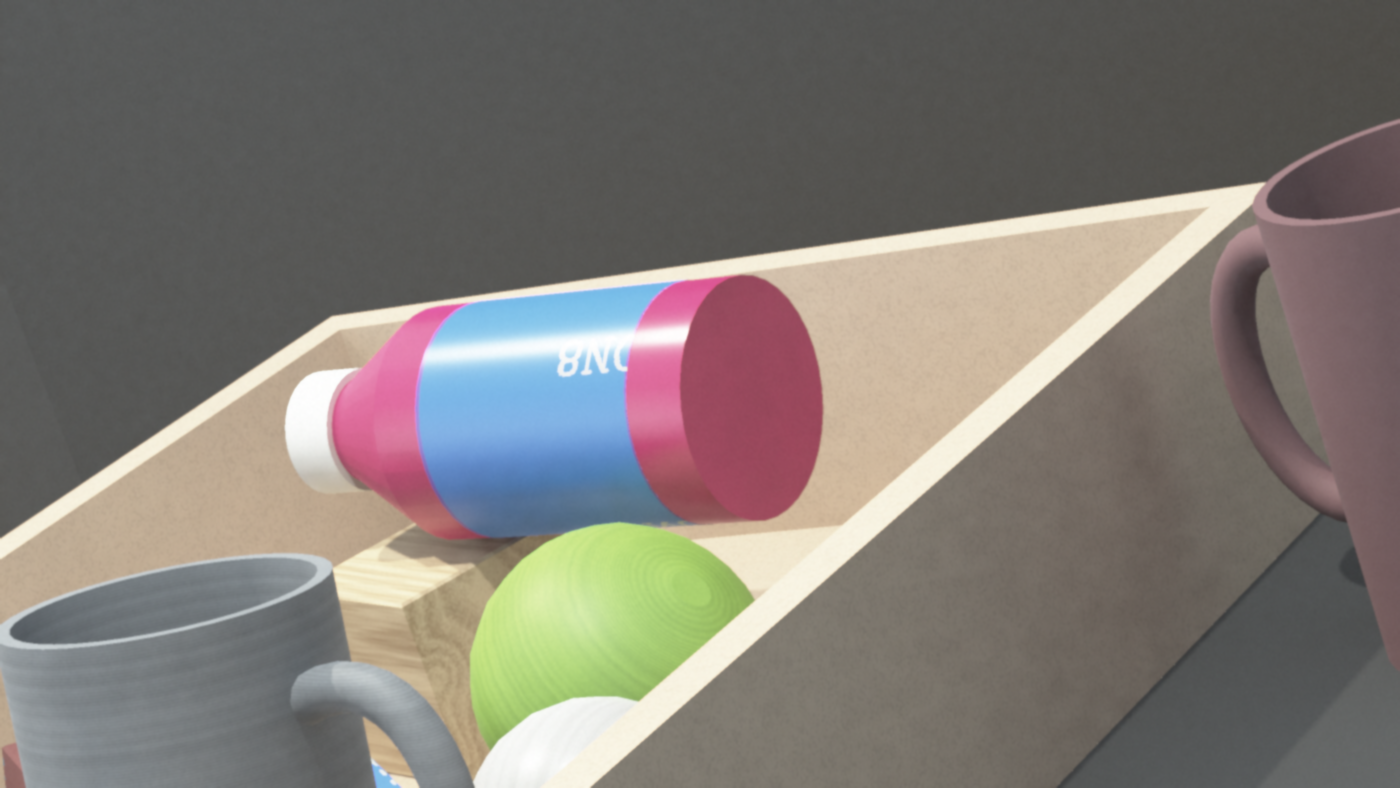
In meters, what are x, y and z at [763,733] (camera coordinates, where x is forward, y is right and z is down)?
(0.841, 0.012, 0.066)

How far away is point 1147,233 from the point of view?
103.7 cm

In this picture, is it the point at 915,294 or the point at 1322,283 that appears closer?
the point at 1322,283

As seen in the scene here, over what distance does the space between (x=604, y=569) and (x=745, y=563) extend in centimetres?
18.2

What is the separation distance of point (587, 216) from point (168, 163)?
179 mm

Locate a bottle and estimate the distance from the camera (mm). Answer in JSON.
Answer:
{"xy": [575, 411], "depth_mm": 982}

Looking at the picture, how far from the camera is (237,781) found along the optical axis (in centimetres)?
82.1

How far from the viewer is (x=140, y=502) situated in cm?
112.0

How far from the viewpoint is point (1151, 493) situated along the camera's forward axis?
3.170ft

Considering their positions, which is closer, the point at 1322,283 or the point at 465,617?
the point at 1322,283

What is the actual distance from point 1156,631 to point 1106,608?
0.021 meters

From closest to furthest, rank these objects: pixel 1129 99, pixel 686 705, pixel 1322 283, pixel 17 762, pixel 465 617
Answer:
pixel 686 705
pixel 1322 283
pixel 17 762
pixel 465 617
pixel 1129 99

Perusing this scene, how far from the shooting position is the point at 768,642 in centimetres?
84.5

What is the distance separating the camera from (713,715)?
82.8 centimetres

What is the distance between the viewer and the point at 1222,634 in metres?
0.974

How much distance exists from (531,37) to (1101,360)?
592 mm

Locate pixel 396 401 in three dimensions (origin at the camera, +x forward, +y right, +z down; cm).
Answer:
(101.4, -7.1, 0.2)

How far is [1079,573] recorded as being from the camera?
3.080ft
